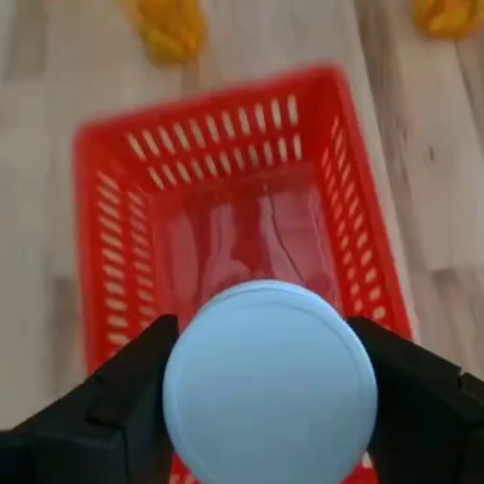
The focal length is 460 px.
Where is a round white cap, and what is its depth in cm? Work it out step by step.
Location: (270, 388)
Opposite edges: (193, 321), (347, 474)
Apparent size = sqrt((347 - 193)**2 + (474 - 321)**2) = 217 px
True size ~ 3.7 cm
Depth = focal length * true size / apparent size = 460 * 3.7 / 217 = 7.8 cm
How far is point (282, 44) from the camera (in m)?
0.248
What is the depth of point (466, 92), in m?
0.222
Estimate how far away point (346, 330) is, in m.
0.077
